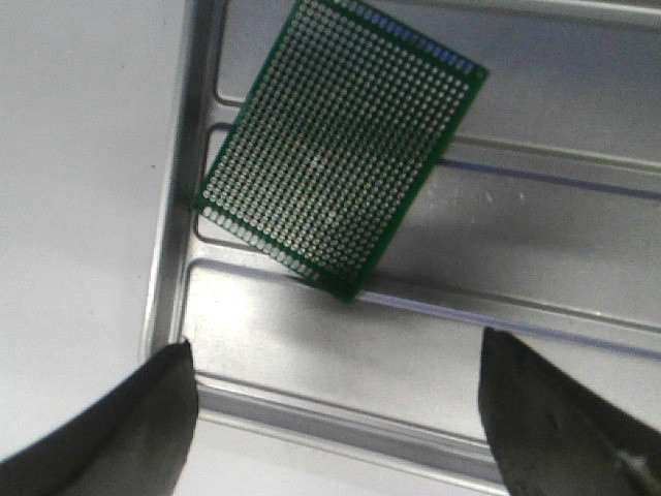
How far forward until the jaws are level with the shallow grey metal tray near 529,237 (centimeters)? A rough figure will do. Roughly 4 centimeters ahead of the tips.
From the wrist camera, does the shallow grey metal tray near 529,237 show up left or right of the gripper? Right, judging by the image.
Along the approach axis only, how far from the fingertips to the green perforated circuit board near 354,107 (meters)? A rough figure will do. 0.06 meters ahead.
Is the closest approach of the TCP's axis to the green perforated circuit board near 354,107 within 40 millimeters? nope
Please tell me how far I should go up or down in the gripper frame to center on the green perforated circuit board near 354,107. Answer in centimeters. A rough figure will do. Go 5 centimeters up.
